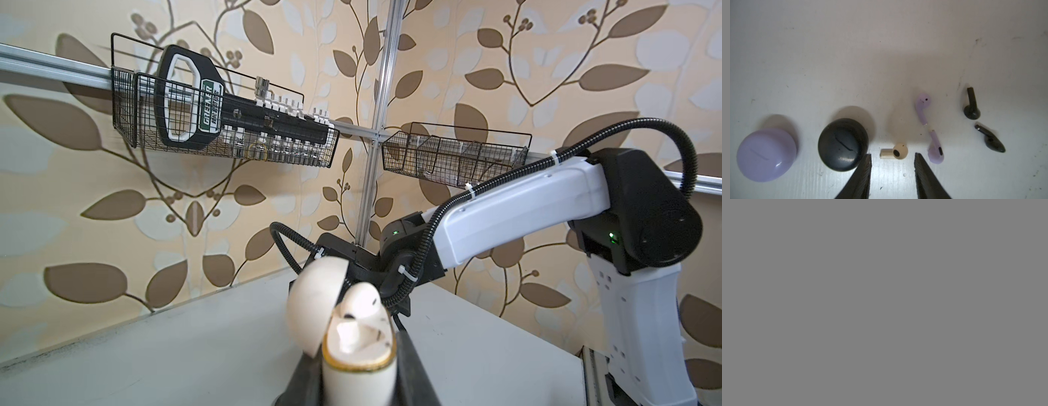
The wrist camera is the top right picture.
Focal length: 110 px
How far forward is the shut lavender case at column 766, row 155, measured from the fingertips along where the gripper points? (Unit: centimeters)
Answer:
Approximately 1.1 cm.
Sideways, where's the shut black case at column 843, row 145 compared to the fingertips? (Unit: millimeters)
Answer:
Left 47 mm.
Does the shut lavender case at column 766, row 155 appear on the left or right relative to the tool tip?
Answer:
Left.
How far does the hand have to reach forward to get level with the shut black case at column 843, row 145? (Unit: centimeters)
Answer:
Approximately 1.5 cm.
